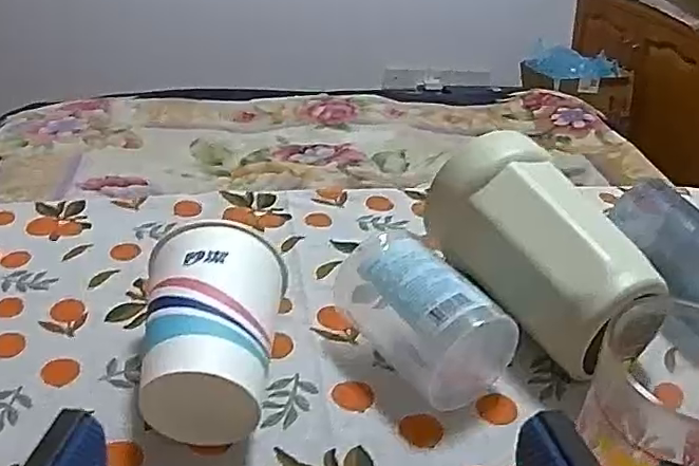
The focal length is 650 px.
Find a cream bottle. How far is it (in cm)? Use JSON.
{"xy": [544, 249], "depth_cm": 30.9}
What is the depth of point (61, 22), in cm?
197.7
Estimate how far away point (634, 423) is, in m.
0.165
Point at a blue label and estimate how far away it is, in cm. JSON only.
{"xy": [422, 313], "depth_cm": 28.3}
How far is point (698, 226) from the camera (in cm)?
34.6
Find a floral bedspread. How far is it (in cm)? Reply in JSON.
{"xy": [322, 144], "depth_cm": 125.8}
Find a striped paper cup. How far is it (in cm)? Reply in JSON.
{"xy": [211, 339], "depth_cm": 25.5}
